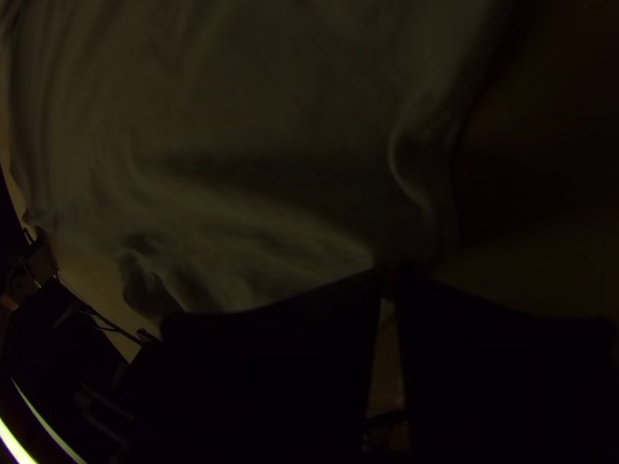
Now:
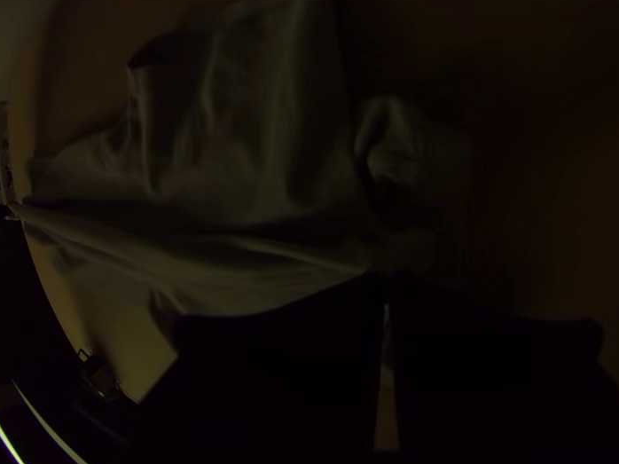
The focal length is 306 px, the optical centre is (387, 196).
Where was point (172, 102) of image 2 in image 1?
out of view
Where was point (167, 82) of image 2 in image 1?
out of view
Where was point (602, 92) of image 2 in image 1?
out of view
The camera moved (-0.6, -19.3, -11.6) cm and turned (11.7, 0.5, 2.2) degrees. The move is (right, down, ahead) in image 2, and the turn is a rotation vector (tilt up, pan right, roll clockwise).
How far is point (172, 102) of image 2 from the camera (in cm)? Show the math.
In image 1: out of view, so can't triangulate
Depth ≈ 12.7 cm
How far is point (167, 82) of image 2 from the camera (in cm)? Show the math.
In image 1: out of view, so can't triangulate
Depth ≈ 12.4 cm
